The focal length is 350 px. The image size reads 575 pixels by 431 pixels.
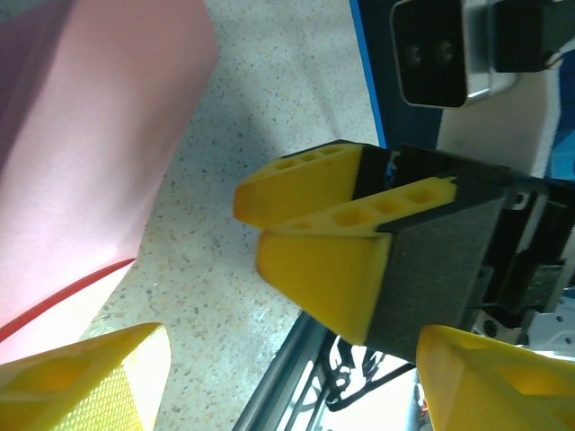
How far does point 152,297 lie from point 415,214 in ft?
0.430

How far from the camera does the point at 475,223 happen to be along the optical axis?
95mm

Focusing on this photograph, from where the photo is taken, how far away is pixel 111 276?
15.1 cm

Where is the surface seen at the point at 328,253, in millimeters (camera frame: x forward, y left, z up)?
(95, -11, -10)

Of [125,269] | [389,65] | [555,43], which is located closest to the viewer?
[555,43]

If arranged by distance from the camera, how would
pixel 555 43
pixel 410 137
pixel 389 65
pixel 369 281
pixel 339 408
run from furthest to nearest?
pixel 410 137 → pixel 389 65 → pixel 339 408 → pixel 555 43 → pixel 369 281

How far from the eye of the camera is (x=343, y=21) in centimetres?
44.8

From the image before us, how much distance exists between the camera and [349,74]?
45.3 cm

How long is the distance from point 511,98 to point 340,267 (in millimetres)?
100

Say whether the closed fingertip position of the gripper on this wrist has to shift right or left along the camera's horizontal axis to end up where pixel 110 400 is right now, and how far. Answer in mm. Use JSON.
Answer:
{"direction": "left", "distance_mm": 35}

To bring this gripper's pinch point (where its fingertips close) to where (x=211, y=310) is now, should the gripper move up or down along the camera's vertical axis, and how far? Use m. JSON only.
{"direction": "down", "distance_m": 0.021}

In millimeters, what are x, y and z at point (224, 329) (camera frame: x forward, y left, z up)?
(211, 38, -69)

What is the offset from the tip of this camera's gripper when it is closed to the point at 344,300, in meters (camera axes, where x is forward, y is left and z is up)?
(0.002, -0.014, 0.011)

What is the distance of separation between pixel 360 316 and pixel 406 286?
0.015 metres

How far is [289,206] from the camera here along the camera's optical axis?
6.22 inches

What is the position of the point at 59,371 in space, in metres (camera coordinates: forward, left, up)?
(0.072, 0.048, -0.033)

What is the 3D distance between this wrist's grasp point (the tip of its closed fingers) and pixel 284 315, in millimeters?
184

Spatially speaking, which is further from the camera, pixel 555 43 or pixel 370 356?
pixel 370 356

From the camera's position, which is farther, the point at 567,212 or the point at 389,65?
the point at 389,65

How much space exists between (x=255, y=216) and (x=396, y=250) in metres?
0.077

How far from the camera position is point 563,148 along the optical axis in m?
0.491

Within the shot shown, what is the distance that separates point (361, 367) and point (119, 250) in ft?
1.037

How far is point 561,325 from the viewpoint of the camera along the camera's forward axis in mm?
310

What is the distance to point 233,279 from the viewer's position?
0.727 feet

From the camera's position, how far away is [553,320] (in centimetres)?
31.1

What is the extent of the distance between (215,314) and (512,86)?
0.182m

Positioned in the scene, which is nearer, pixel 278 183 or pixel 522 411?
pixel 522 411
